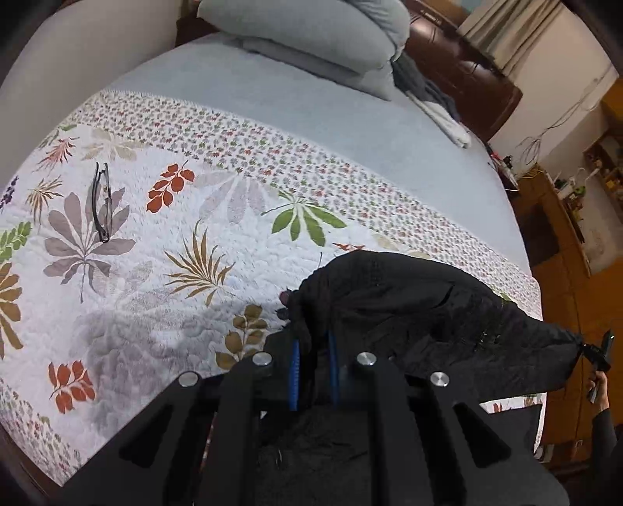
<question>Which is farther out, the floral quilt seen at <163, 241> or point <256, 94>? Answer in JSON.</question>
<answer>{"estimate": "point <256, 94>"}</answer>
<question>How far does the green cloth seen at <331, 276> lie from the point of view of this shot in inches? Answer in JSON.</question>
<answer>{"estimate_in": null}</answer>
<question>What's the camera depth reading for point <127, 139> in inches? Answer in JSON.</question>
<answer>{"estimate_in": 11.6}</answer>
